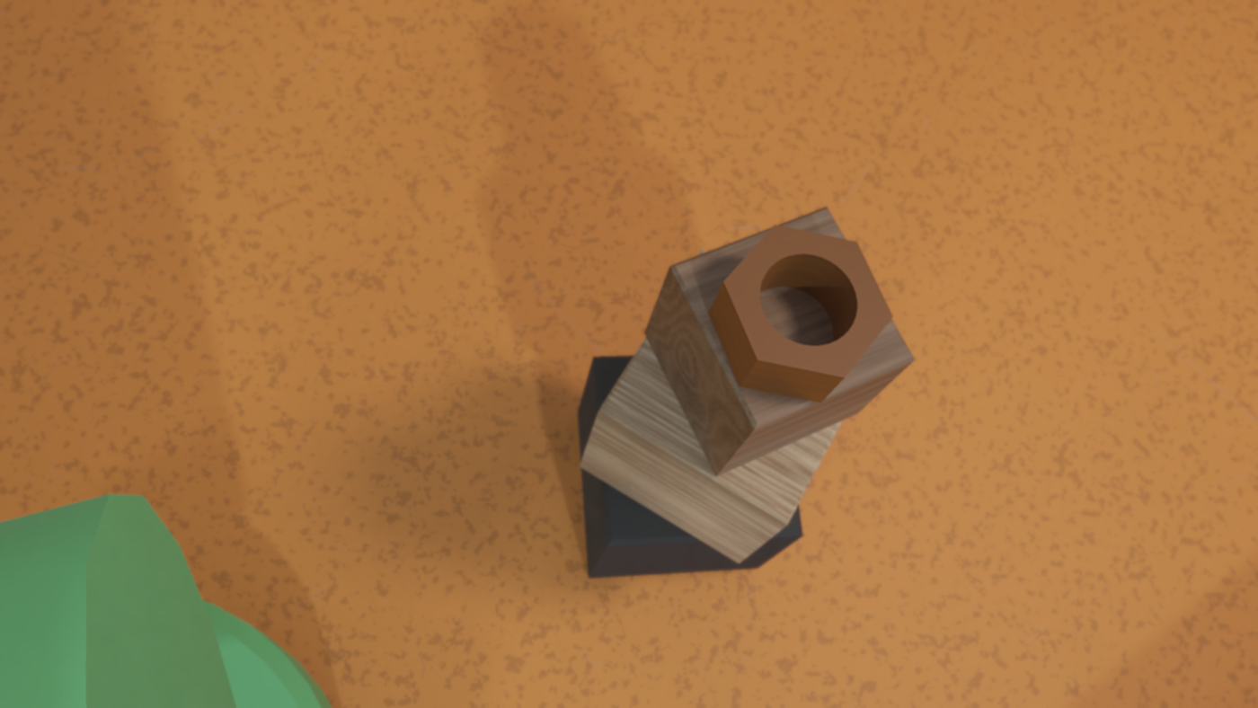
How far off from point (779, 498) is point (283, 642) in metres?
0.146

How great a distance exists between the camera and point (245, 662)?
0.249 metres

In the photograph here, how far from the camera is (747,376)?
18.4 centimetres

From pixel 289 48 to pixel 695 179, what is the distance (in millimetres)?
138

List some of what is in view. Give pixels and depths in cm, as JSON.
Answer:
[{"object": "nut", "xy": [813, 275], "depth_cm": 19.2}]

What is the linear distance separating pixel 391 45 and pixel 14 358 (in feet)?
0.489

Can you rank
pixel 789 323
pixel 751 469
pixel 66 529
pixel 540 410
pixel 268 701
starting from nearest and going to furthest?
pixel 66 529 → pixel 789 323 → pixel 751 469 → pixel 268 701 → pixel 540 410

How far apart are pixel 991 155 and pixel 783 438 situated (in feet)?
0.669

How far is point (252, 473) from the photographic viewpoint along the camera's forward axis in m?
0.299

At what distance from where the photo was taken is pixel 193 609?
0.184 meters

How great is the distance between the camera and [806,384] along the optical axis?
184mm

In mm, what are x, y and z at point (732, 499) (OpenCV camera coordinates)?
(21, 30, 222)

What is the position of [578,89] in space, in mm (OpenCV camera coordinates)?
(-17, -88, 359)

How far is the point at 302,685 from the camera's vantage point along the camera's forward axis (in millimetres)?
251

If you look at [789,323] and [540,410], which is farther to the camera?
[540,410]

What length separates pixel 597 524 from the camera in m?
0.273

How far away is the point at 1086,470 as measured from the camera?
0.333 metres

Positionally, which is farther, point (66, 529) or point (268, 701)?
point (268, 701)
